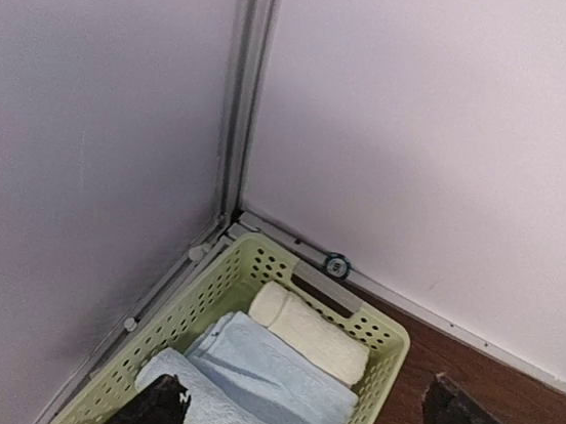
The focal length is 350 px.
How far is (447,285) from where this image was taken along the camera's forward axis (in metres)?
0.419

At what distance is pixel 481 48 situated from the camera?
0.246 m

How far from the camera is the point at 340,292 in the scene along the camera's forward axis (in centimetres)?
34.3

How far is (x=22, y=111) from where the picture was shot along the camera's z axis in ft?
0.531

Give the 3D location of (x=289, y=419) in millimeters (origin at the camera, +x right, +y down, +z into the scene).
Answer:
(5, 206, 300)

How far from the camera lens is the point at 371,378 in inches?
12.95

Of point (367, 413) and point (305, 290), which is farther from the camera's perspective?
point (305, 290)

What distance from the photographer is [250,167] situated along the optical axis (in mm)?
469

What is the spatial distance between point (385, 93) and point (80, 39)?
27.1 centimetres

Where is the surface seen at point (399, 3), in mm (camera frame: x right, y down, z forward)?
(102, -188, 259)

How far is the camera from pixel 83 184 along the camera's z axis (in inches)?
9.69

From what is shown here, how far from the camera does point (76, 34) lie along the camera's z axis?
0.170 metres

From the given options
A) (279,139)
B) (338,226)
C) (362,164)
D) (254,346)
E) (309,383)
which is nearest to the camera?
(309,383)

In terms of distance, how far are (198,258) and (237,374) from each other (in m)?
0.206

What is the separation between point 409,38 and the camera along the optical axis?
0.899 feet

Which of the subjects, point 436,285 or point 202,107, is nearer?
point 202,107

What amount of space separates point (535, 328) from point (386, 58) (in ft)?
1.350

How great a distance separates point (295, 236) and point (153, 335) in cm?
27.2

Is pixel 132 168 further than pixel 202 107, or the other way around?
pixel 202 107

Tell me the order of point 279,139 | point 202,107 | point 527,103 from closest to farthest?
1. point 527,103
2. point 202,107
3. point 279,139

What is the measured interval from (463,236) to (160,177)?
0.348 meters

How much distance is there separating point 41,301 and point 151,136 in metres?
0.182

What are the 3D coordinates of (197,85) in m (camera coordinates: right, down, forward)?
(-0.087, -0.127, 0.326)
